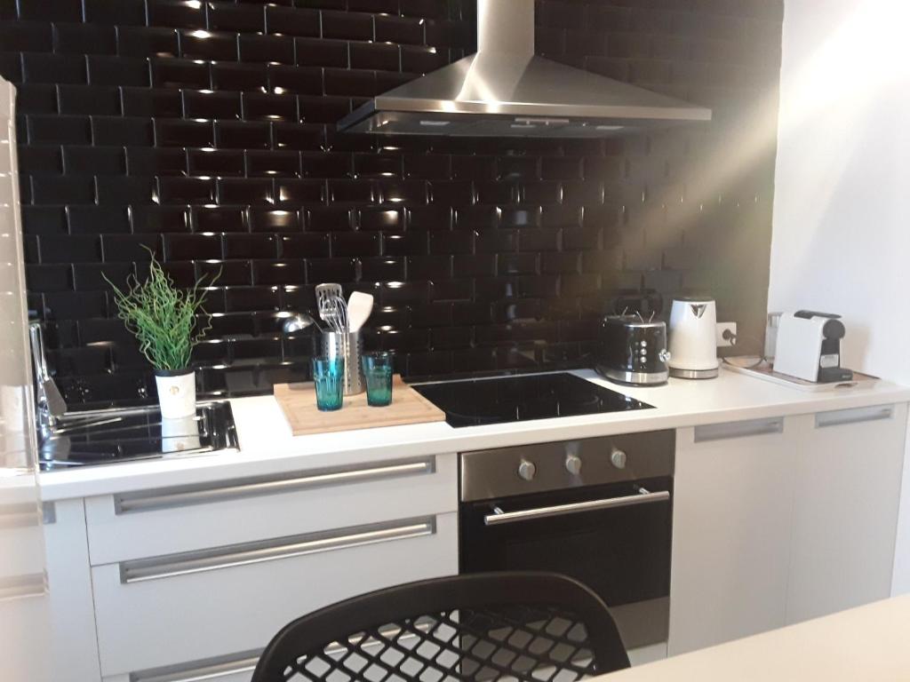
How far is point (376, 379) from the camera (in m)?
2.004
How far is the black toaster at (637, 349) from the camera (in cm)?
227.9
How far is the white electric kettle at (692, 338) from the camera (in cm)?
238.1
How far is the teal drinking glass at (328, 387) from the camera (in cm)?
196.2
